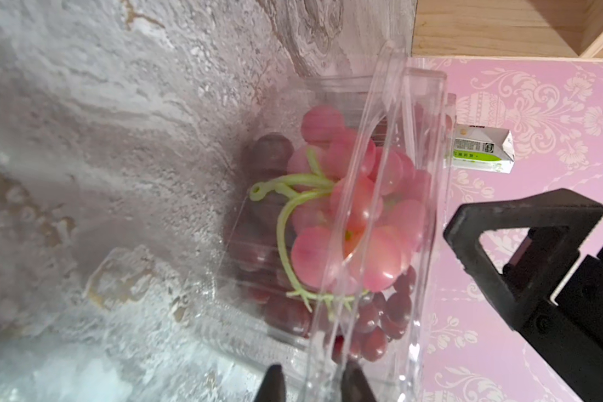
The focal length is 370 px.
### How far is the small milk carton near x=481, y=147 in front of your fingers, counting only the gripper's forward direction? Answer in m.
about 0.370 metres

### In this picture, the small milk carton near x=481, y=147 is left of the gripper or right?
right

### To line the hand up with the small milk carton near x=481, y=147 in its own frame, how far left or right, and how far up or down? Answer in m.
right: 0.212 metres / down: 0.099 metres

